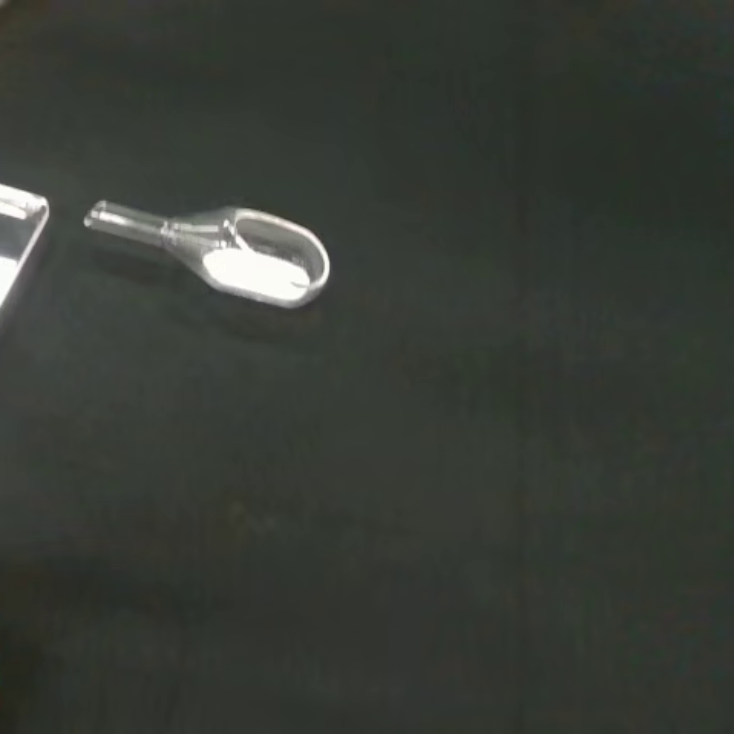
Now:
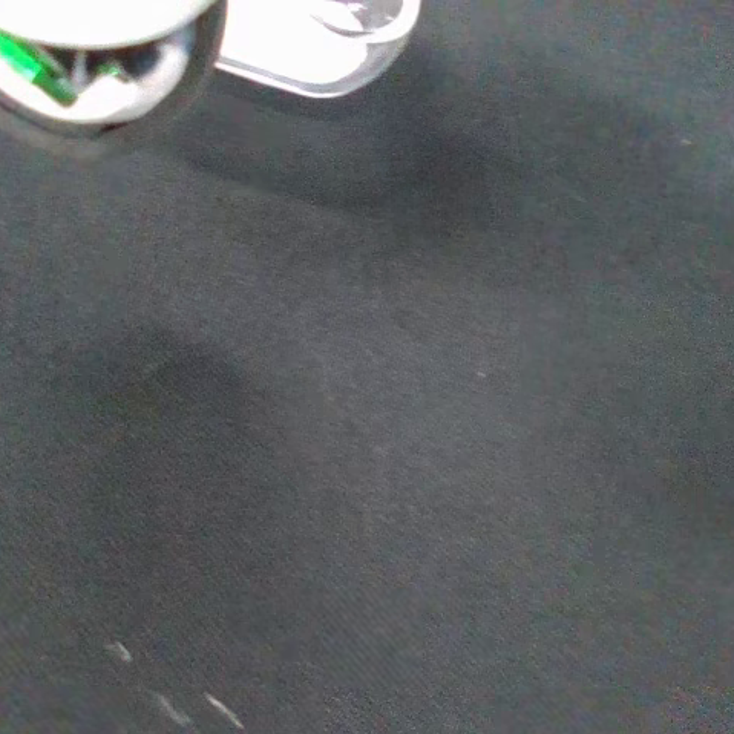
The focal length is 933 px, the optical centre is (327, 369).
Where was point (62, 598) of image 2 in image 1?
[218, 492]
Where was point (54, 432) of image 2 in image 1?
[207, 438]
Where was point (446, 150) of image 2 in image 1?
[347, 323]
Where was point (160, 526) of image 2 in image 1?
[248, 469]
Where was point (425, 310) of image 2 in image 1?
[341, 388]
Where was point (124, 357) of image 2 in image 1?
[229, 411]
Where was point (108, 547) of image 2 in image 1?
[231, 476]
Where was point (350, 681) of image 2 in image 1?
[319, 516]
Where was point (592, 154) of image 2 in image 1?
[408, 321]
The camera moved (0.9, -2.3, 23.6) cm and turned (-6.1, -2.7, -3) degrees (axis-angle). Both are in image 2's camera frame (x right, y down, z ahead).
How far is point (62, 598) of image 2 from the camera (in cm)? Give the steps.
Same point in image 1: (218, 492)
Lens distortion: small
With the camera's turn undone = (218, 492) rotated by (6.1, 2.7, 3) degrees = (259, 387)
Parallax in y = 387 - 598 = -211 px
Pixels from centre = 387 - 369 = 18 px
Depth = (focal length * move down - pixels from centre * move ahead) / parallax = (933 * (-2.3) - 18 * 23.6) / (-211) = (-2145.9 - 424.8) / (-211) = -2570.7 / (-211) = 12.2 cm
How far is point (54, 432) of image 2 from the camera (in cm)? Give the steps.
Same point in image 1: (207, 438)
Lens distortion: small
With the camera's turn undone = (207, 438) rotated by (6.1, 2.7, 3) degrees = (251, 333)
Parallax in x = 251 - 54 = 197 px
Pixels from centre = 251 - 327 = -76 px
Depth = (focal length * move right - pixels from centre * move ahead) / parallax = (933 * 0.9 - (-76) * 23.6) / 197 = (839.7 - (-1793.6)) / 197 = 2633.3 / 197 = 13.4 cm
